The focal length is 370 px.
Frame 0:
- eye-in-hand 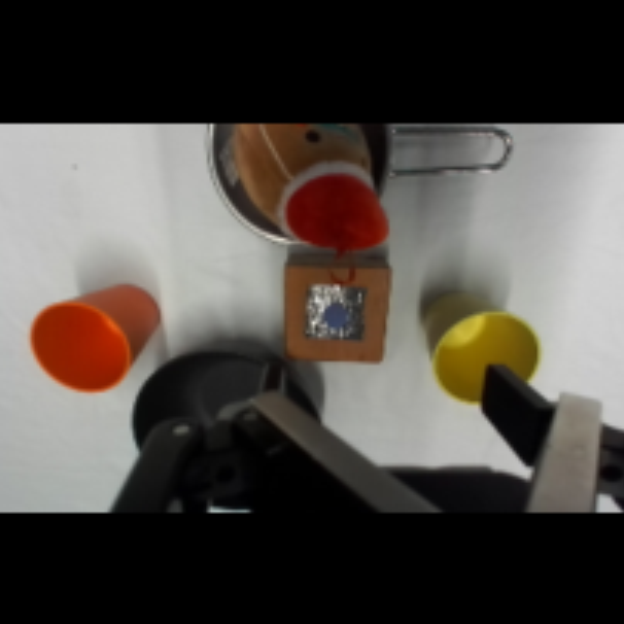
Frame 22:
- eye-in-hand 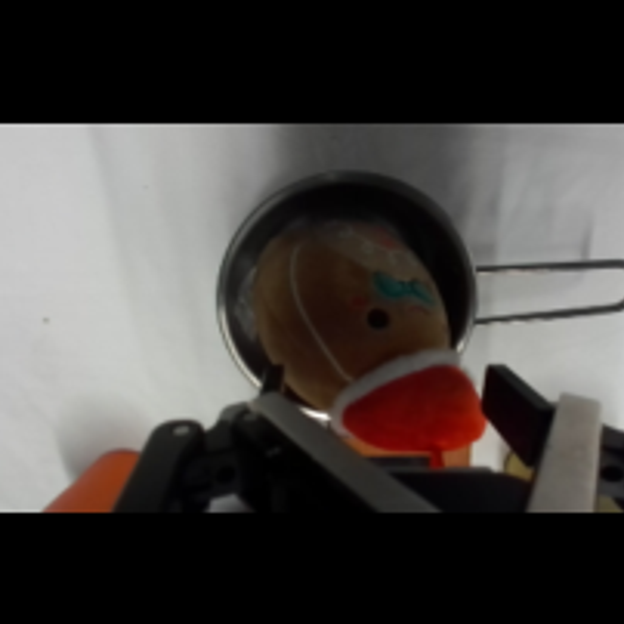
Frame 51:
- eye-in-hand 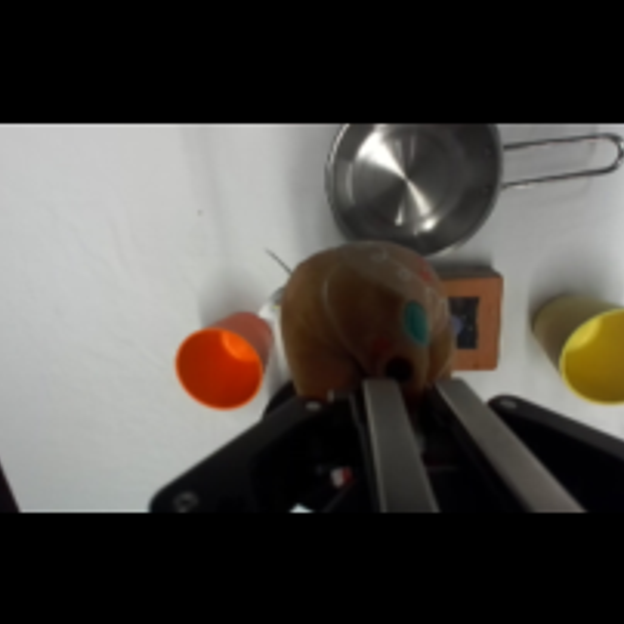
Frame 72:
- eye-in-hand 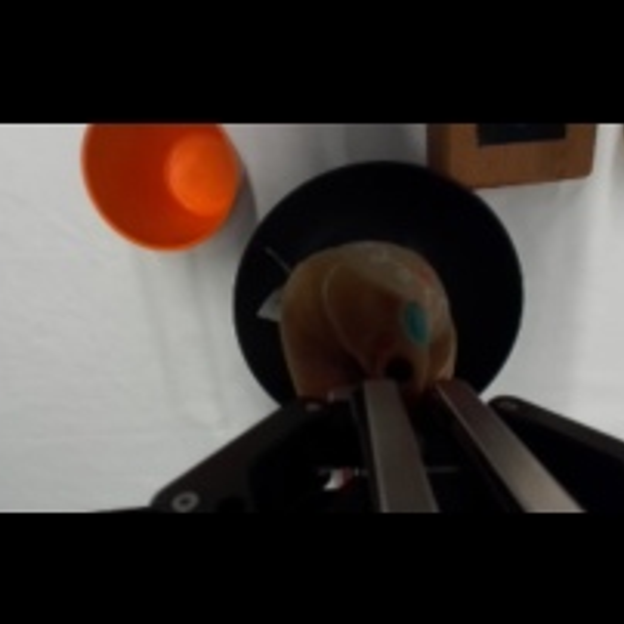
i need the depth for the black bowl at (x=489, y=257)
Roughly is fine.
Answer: It's roughly 227 millimeters from the lens.
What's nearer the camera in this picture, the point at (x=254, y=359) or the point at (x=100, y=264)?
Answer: That's the point at (x=254, y=359).
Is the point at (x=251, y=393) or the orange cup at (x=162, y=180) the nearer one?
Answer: That would be the orange cup at (x=162, y=180).
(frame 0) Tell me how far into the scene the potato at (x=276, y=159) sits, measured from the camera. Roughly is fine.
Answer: The camera is 232 millimeters from the potato at (x=276, y=159).
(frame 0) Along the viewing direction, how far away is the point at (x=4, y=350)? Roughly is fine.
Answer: 385 millimeters.
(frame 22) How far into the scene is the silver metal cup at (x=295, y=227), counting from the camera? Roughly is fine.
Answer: About 187 millimeters from the camera.
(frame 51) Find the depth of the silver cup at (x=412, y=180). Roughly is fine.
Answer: Roughly 322 millimeters from the viewpoint.
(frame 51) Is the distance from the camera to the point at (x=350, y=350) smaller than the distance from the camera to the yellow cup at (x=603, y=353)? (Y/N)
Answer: Y
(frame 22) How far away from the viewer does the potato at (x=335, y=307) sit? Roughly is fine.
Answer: Its depth is about 151 millimeters.
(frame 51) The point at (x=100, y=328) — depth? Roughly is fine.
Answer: Its depth is about 419 millimeters.
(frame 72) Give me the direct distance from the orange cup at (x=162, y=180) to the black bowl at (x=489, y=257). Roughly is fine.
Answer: Roughly 220 millimeters in a straight line.
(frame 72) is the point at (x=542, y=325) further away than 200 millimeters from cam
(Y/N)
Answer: Y
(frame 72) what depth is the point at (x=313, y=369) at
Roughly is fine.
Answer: Looks like 141 millimeters.
